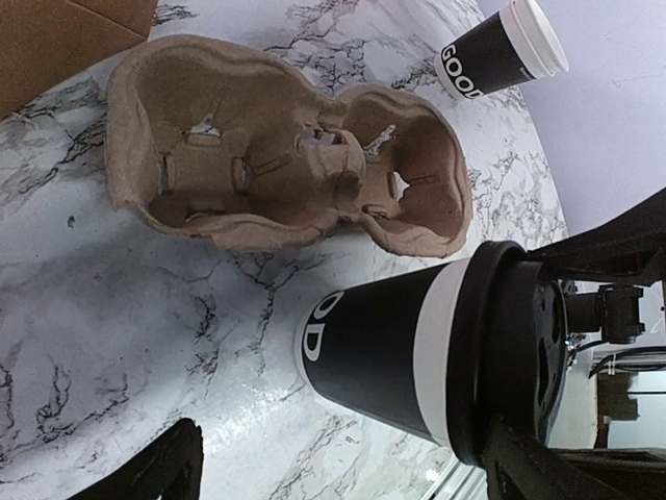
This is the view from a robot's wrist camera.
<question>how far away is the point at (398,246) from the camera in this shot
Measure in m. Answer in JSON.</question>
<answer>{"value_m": 0.185}</answer>
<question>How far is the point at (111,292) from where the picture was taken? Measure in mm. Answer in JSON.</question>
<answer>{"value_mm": 132}</answer>
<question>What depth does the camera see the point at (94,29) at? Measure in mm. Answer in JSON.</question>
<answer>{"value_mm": 109}</answer>
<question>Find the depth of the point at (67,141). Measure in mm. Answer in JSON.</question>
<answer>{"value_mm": 123}</answer>
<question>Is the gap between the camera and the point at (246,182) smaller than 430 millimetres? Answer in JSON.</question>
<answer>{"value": true}</answer>
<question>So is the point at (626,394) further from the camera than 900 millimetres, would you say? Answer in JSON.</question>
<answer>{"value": true}</answer>
